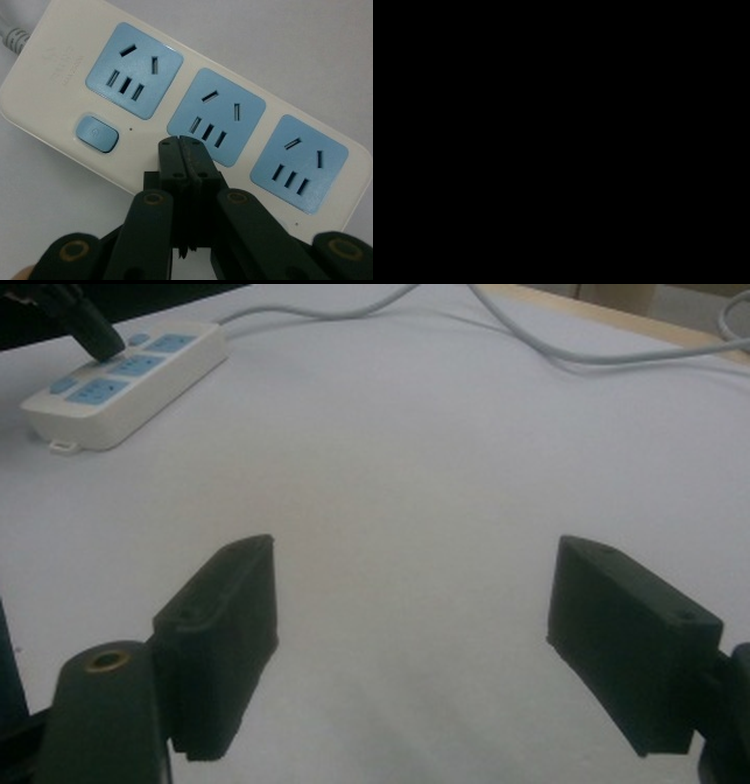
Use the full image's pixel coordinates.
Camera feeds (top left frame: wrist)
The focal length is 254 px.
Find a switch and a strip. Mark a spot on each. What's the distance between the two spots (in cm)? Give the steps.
Switch: pixel (98, 134), depth ≈ 11.5 cm
Strip: pixel (185, 105), depth ≈ 11.9 cm
Offset in the image plane ≈ 4.2 cm
Depth offset = 11.9 - 11.5 = 0.4 cm
Distance = √(offset in the image plane² + depth offset²) = √(4.2² + 0.4²) = 4.2 cm
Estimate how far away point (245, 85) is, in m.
0.12
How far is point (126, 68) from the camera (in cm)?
11.9
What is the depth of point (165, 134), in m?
0.12
